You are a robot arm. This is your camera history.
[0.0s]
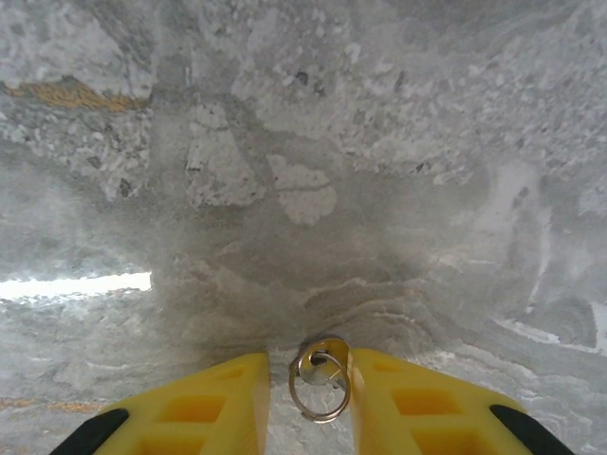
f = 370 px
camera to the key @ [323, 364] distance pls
about 9.4 cm
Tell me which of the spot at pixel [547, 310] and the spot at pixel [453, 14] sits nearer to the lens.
the spot at pixel [453, 14]
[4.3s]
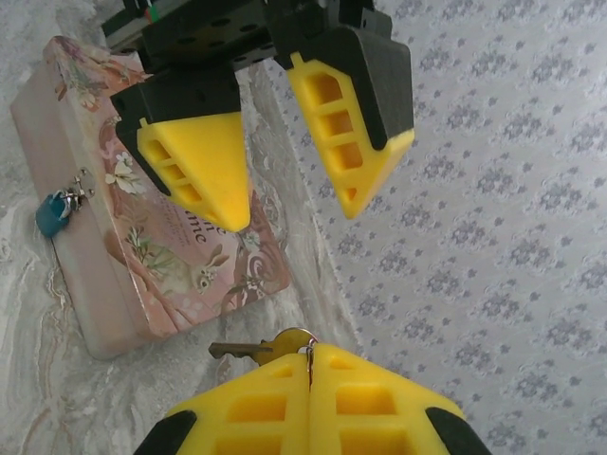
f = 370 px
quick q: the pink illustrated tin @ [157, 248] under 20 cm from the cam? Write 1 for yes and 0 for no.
0
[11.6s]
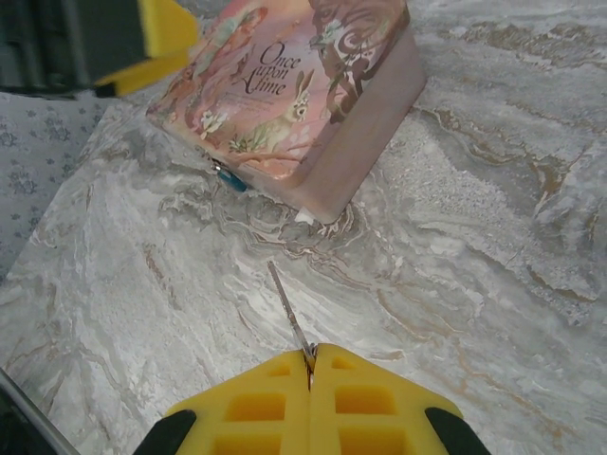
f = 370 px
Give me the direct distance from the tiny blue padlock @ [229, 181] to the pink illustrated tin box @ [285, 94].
about 11.6 cm
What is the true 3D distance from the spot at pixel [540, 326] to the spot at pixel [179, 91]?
about 38.9 cm
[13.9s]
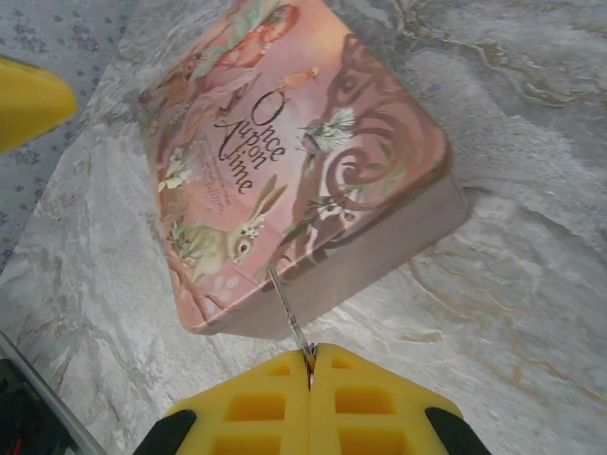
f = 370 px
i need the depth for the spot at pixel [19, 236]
about 64.5 cm
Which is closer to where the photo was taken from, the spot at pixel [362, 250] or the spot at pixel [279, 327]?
the spot at pixel [362, 250]
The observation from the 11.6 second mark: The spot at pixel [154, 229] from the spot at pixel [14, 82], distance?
about 29.5 cm
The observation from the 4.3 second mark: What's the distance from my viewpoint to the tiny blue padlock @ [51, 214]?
about 27.2 cm
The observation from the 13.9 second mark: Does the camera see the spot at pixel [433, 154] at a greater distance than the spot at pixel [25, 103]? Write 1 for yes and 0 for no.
0
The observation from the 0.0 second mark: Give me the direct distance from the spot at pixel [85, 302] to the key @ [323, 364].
about 5.7 cm
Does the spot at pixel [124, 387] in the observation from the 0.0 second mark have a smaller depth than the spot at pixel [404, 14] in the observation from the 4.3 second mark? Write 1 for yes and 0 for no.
1
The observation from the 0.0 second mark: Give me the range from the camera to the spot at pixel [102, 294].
about 7.8 cm
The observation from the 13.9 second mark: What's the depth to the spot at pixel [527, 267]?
about 21.0 cm
